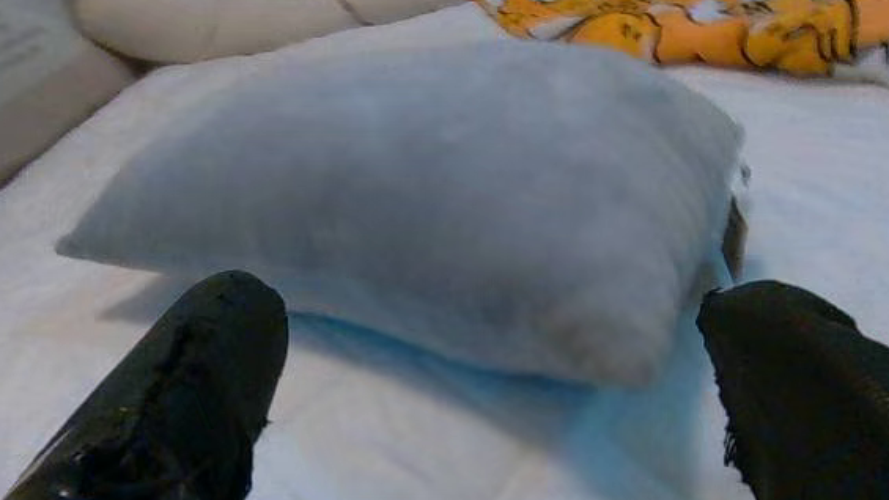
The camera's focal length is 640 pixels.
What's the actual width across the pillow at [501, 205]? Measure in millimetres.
161

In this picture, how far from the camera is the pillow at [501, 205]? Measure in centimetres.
27.0

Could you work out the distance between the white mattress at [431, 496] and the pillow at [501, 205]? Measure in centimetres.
14.7

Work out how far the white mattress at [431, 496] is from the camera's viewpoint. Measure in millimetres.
308

